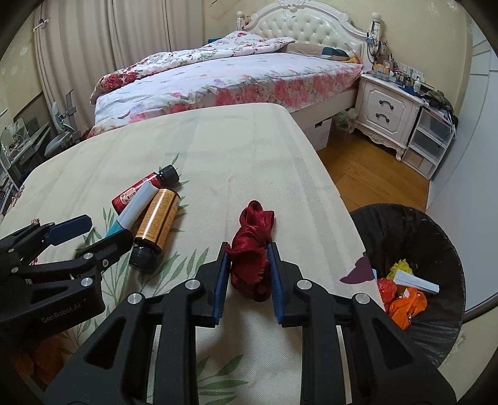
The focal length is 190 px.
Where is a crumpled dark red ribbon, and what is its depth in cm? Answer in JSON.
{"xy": [252, 252], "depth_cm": 10.2}
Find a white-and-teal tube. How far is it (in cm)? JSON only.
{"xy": [137, 205], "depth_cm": 13.8}
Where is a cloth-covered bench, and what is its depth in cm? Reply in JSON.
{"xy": [218, 149], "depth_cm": 21.9}
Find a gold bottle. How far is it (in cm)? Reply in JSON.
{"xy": [157, 219], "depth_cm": 13.4}
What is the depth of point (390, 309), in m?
0.19
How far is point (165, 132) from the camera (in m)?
0.26
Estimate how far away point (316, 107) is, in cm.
91.1
